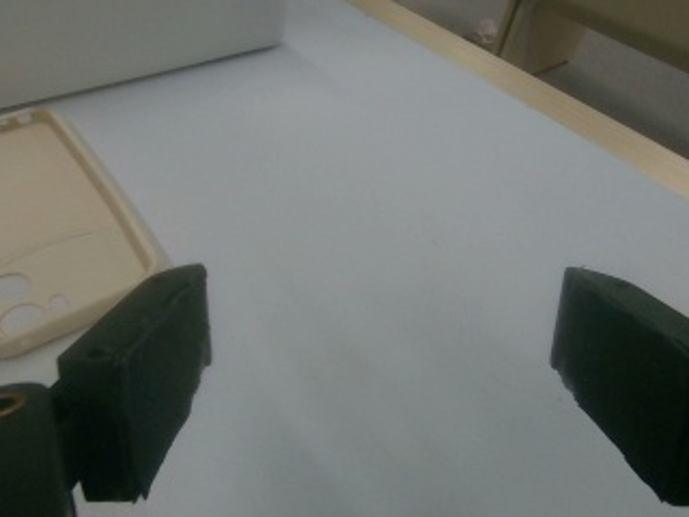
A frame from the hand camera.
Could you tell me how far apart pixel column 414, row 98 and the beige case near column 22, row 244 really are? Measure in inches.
11 inches

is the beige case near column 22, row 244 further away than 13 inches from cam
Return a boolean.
false

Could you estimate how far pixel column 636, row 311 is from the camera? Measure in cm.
8 centimeters

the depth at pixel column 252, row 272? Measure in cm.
24 centimeters

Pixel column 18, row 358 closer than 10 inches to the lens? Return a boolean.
true

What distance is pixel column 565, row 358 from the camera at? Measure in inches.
4 inches

